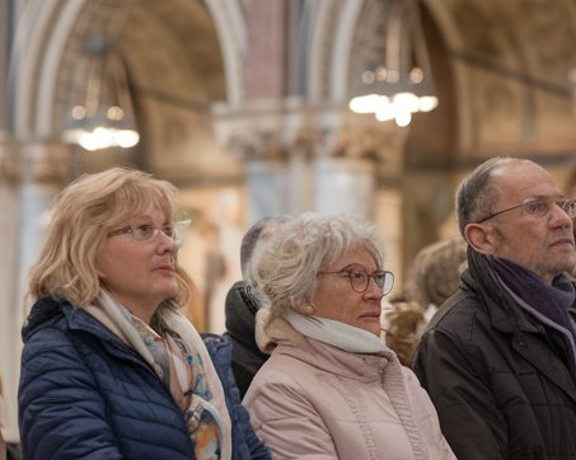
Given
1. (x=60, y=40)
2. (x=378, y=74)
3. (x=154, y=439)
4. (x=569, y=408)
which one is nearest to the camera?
(x=154, y=439)

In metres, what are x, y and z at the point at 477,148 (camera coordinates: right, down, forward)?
(1.77, -0.77, 17.30)

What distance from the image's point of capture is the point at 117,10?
1549cm

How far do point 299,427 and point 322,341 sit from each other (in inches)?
7.5

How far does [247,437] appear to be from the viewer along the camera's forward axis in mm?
3419

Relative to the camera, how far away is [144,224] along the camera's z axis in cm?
339

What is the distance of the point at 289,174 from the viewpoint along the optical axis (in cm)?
1374

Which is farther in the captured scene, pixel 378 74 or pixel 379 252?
pixel 378 74

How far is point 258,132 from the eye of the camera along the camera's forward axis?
13744 mm

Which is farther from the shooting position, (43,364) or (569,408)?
(569,408)

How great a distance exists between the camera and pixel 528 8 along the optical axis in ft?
54.1

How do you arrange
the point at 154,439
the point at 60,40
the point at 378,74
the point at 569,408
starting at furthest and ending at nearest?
the point at 60,40 → the point at 378,74 → the point at 569,408 → the point at 154,439

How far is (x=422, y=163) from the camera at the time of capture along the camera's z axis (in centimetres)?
1739

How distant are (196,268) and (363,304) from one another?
14025 millimetres

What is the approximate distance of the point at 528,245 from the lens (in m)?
3.97

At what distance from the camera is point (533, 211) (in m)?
3.97

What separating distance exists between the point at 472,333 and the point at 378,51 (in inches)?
390

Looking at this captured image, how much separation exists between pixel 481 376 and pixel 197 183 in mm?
14916

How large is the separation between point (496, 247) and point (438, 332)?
0.26 meters

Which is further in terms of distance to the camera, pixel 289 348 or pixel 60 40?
pixel 60 40

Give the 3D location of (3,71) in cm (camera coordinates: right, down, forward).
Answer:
(-247, -137, 1576)

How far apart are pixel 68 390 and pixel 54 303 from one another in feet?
0.70

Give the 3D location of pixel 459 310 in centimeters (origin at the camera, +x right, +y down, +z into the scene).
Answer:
(36, 17, 391)
